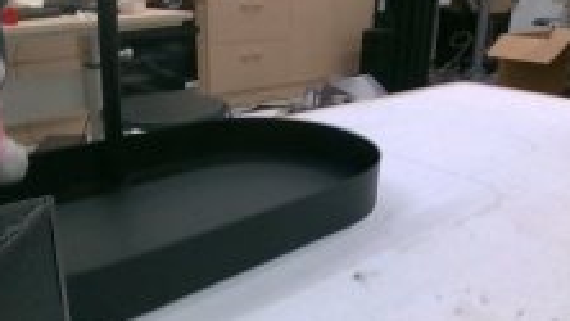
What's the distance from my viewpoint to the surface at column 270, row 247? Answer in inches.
That's 11.0in.
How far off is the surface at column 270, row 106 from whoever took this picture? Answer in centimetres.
It's 314.3cm away.
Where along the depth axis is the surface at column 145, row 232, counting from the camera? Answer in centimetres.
Roughly 30.6cm.
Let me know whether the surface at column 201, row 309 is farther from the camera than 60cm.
no
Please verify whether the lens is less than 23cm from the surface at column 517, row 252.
no
